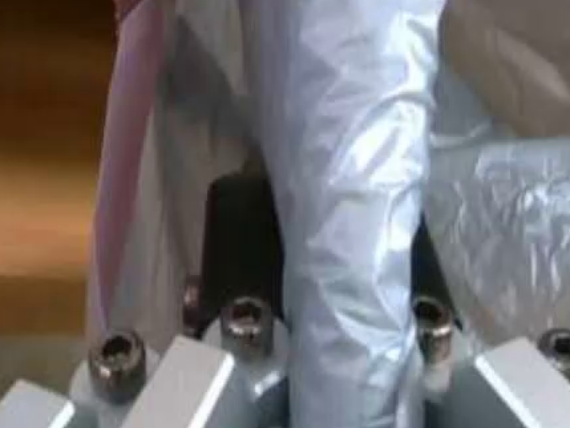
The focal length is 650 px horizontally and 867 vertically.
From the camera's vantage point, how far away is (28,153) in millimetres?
443

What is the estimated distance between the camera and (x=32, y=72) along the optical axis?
0.481 metres

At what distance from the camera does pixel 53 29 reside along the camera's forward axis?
0.515m

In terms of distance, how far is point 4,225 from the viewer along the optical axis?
16.00 inches

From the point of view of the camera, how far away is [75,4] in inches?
21.43

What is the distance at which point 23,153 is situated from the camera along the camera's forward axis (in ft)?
1.443

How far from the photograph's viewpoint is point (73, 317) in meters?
0.452

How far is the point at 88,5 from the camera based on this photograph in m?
0.550
